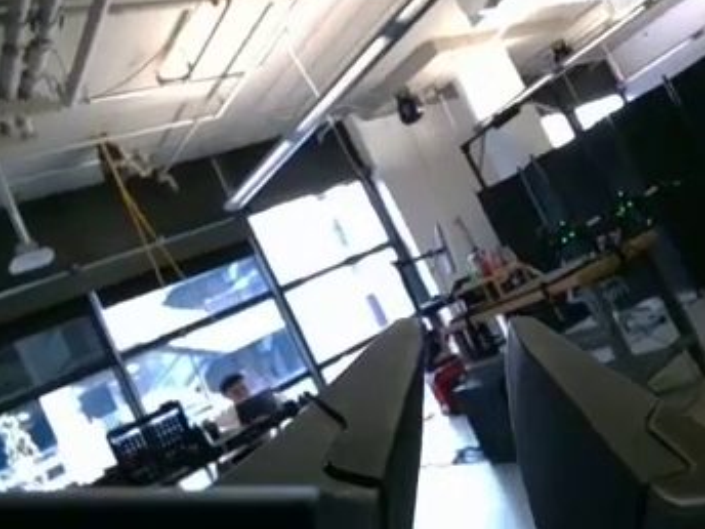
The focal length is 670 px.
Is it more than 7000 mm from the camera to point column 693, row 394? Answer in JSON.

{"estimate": false}

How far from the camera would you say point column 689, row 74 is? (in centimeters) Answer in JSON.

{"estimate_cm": 430.0}

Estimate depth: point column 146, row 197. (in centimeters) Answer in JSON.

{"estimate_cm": 518.3}

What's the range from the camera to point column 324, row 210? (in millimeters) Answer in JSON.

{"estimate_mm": 5454}

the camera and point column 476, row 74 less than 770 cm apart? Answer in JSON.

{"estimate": true}

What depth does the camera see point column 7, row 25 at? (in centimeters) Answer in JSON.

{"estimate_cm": 312.6}

